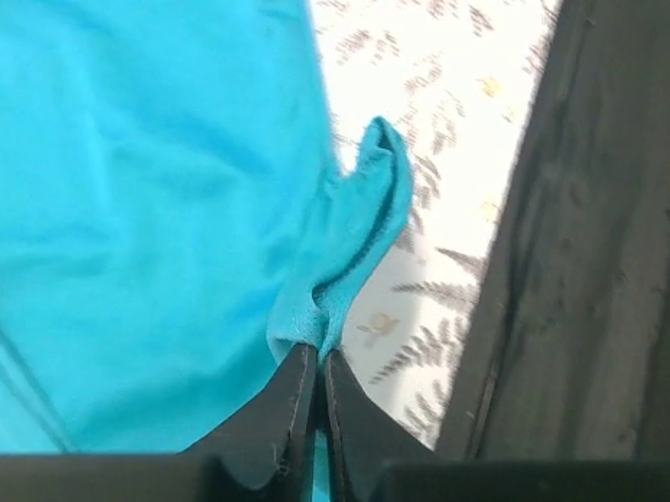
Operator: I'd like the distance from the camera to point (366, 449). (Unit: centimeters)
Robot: Looks like 7.9 cm.
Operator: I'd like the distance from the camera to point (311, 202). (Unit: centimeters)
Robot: Looks like 26.5 cm.
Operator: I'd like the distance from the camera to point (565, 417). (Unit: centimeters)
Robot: Looks like 24.5 cm.
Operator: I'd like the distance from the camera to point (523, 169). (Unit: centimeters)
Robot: Looks like 27.4 cm.
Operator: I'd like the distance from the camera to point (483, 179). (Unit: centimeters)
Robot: Looks like 27.2 cm.
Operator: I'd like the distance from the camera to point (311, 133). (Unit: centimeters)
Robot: Looks like 27.4 cm.
